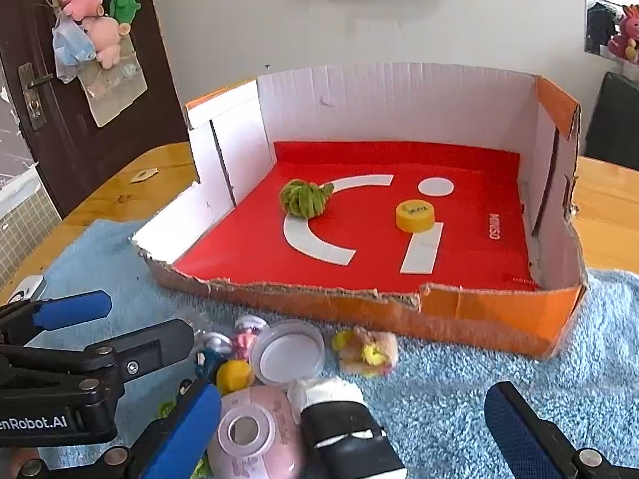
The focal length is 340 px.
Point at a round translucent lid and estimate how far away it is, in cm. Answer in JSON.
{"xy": [287, 351], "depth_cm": 17.9}
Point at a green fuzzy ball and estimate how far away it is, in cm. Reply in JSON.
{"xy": [305, 197], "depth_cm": 25.7}
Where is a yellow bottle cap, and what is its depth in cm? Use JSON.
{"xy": [415, 214], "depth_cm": 24.2}
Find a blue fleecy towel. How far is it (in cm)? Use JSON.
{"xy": [603, 379], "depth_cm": 14.4}
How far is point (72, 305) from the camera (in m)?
0.162
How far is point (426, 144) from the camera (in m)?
0.297
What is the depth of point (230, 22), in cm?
101.4
